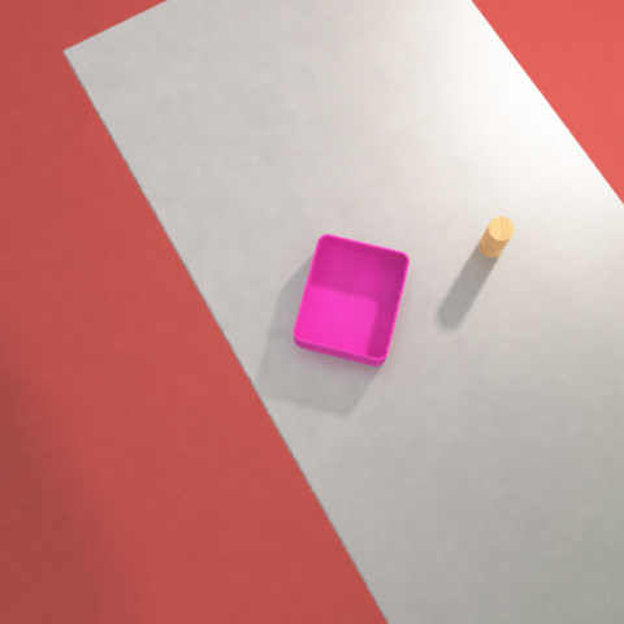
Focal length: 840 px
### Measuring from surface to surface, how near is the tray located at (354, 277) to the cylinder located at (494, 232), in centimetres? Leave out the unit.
9.9

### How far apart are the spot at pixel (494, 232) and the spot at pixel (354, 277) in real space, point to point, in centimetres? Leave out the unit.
18.3

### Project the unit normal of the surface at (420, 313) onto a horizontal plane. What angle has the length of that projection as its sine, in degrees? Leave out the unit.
0

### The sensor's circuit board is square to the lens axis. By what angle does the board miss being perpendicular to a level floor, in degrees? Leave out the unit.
73

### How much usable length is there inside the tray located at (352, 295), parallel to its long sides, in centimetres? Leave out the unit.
13.8

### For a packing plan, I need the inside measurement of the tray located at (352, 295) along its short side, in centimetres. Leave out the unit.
11.3

